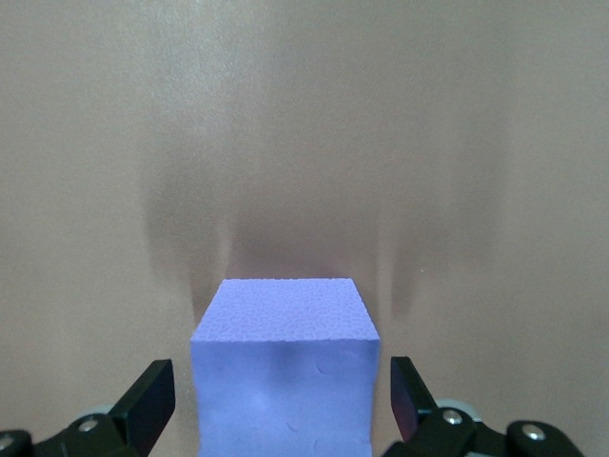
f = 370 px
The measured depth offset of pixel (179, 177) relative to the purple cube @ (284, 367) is 4.7 centimetres.
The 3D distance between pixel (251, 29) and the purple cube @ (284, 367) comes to 13.3 centimetres.
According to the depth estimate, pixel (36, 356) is 17.6 centimetres from the camera.
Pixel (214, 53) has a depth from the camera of 15.4 centimetres.
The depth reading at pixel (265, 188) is 16.5 centimetres.
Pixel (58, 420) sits 18.3 centimetres from the camera.
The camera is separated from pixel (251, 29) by 15.3 centimetres.
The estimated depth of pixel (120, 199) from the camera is 16.5 centimetres.
